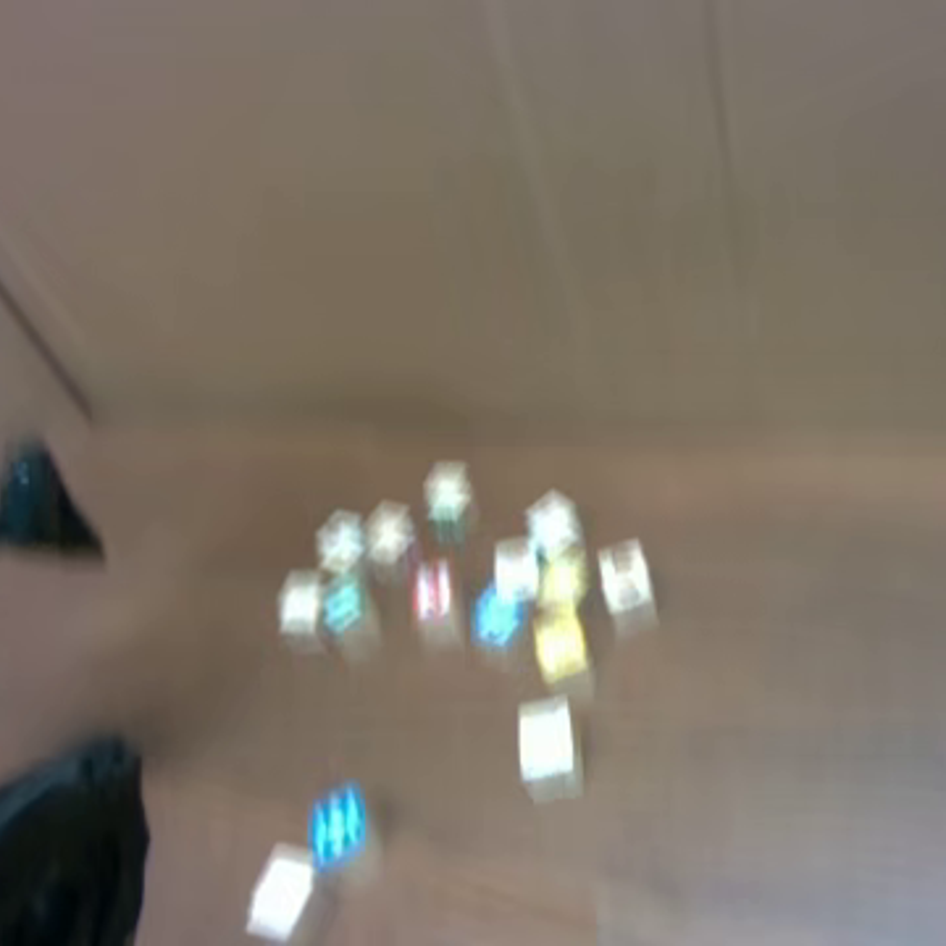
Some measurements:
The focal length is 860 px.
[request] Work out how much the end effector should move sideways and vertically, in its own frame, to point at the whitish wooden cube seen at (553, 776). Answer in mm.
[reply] 23 millimetres to the left, 298 millimetres down
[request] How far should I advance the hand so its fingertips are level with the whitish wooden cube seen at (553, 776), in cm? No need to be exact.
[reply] 31 centimetres
